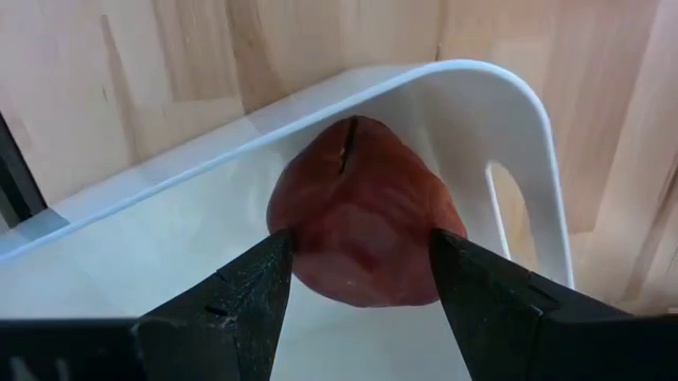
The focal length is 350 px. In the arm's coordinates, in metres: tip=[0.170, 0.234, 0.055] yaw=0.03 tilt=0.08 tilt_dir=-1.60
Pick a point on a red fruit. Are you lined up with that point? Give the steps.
Red fruit: pixel (361, 200)
Going straight down, the gripper lands at: (372, 250)
Error right in the picture ≈ -0.005 m
Error up in the picture ≈ 0.016 m
Picture right, in the arm's axes = (cos(yaw), sin(yaw)) = (cos(0.03), sin(0.03)) = (1.000, 0.030)
Picture up, in the arm's axes = (-sin(yaw), cos(yaw)) = (-0.030, 1.000)
Move = error right × picture right + error up × picture up = -0.005 × (1.000, 0.030) + 0.016 × (-0.030, 1.000) = (-0.005, 0.016) m
Goal = tip + move = (0.170, 0.234) + (-0.005, 0.016) = (0.165, 0.250) m
Length of the move = √((-0.005)² + 0.016²) = 0.017 m
Lined up (within 0.02 m)? 0.017 < 0.02, so yes
